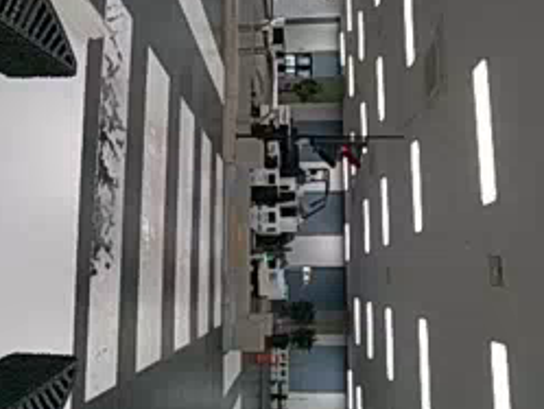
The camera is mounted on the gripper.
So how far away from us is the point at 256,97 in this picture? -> The camera is 408.5 in from the point at 256,97.
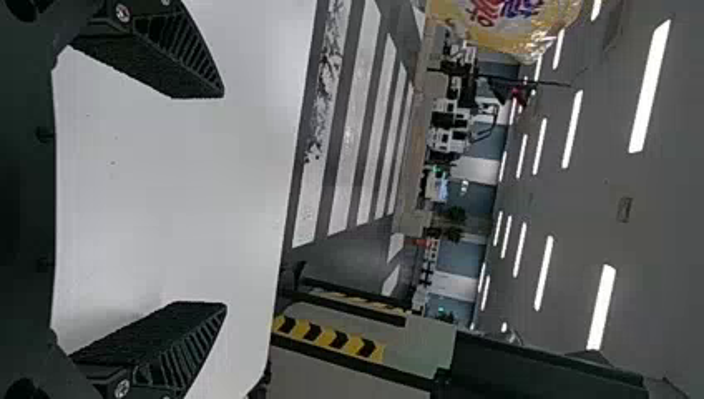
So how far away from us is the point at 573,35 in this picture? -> The camera is 268.4 in from the point at 573,35.
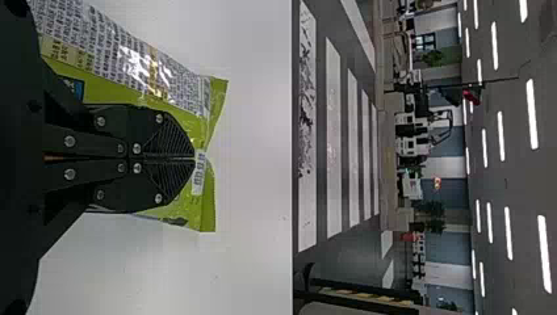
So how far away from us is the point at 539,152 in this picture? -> The camera is 190.4 in from the point at 539,152.
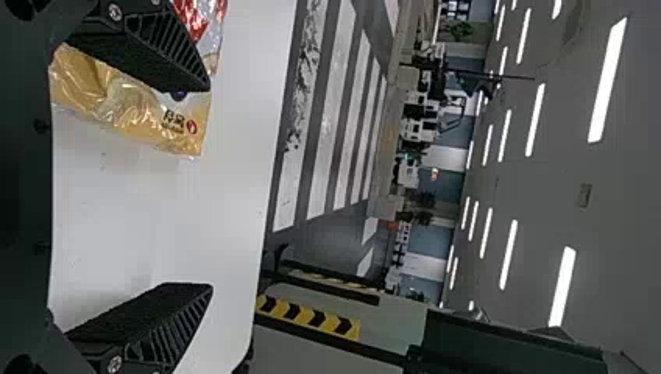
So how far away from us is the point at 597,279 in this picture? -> The camera is 119.5 in from the point at 597,279.
